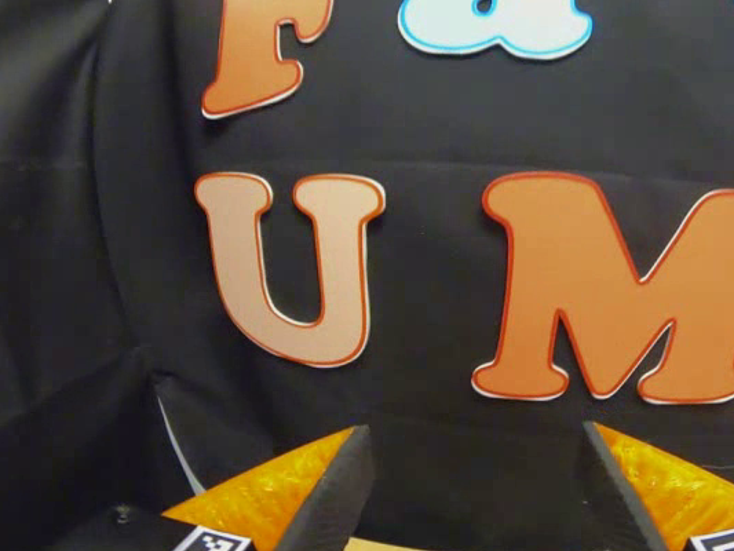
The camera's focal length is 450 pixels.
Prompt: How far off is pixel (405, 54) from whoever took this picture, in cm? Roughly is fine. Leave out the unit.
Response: 46

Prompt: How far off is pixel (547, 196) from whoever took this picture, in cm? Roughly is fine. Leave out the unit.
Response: 43

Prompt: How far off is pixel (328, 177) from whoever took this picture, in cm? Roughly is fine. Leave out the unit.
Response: 53

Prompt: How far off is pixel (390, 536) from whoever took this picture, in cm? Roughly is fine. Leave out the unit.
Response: 69

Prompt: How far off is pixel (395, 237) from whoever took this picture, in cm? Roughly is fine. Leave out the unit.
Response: 52

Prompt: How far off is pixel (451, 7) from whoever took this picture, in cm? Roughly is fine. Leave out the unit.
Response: 43

